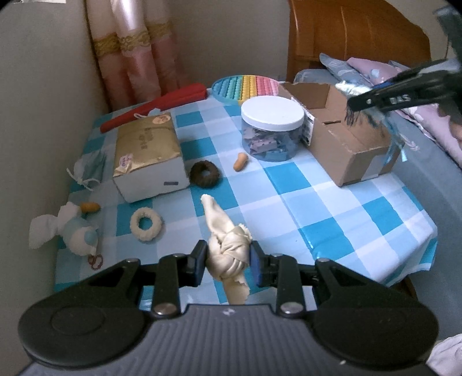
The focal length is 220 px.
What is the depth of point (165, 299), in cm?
6.3
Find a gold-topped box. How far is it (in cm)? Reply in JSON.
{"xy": [147, 156], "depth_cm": 24.8}
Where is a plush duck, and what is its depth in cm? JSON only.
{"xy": [74, 228], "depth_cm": 20.2}
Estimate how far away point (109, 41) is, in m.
0.429
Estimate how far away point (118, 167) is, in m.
0.241
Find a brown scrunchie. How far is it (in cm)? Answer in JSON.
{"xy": [204, 174], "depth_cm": 30.5}
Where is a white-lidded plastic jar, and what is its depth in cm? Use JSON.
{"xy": [273, 127], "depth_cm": 27.4}
